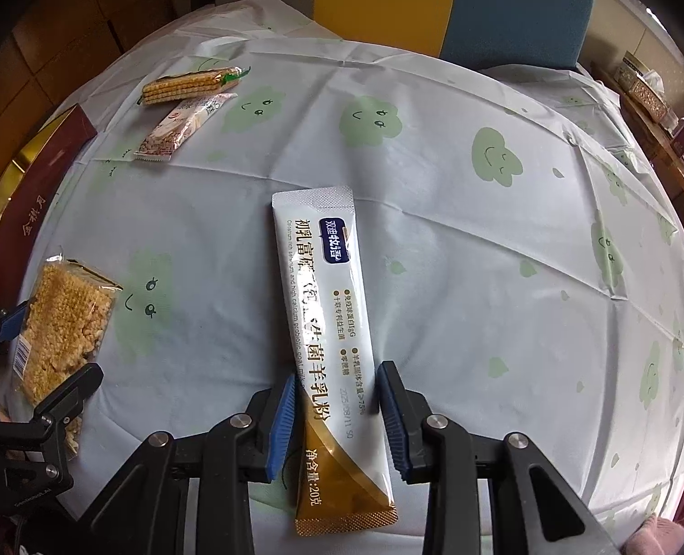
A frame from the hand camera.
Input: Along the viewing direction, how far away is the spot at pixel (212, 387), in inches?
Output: Maybe 4.5 inches.
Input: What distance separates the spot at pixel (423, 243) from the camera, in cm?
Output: It's 14.4 centimeters away.
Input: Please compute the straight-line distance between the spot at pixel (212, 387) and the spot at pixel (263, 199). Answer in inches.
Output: Best guess: 4.1 inches.
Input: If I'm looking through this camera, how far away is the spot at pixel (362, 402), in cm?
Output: Approximately 10.7 centimeters.
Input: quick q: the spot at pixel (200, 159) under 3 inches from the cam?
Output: no
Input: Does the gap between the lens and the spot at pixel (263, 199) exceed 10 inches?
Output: no
